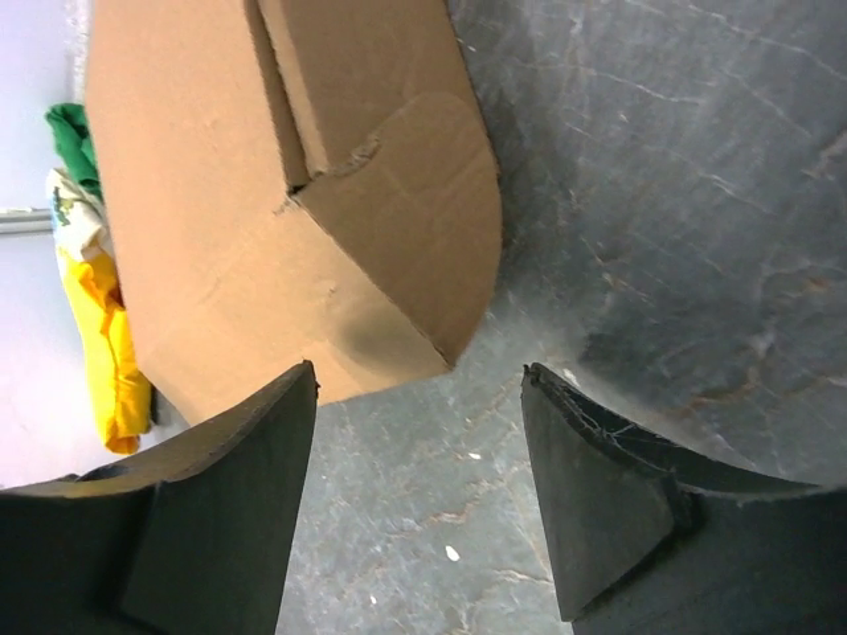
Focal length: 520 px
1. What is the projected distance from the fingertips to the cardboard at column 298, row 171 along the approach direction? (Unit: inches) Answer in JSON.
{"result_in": 0.9}
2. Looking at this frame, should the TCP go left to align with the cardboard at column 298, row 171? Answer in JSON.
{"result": true}
